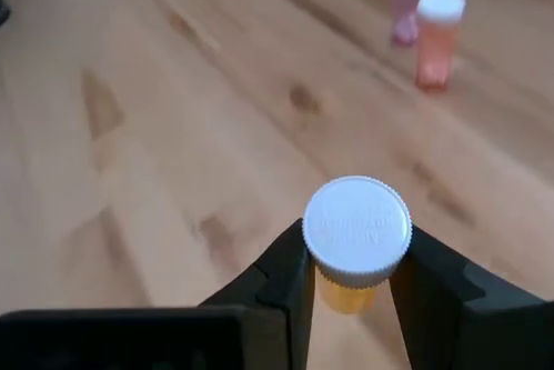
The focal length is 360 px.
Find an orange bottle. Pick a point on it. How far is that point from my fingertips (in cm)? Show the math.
Where the fingertips would meet: at (354, 231), depth ≈ 10.9 cm
Orange bottle: at (354, 246), depth ≈ 8.4 cm
Forward = object depth - fingertip depth = 8.4 - 10.9 = -2.5 cm
Right of the fingertips ≈ -0.2 cm
Down from the fingertips ≈ -0.1 cm
Distance = √(forward² + right² + down²) = √((-2.5)² + (-0.2)² + (-0.1)²) = 2.5 cm
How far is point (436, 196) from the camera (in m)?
0.213
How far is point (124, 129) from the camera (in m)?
0.290
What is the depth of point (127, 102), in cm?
30.7
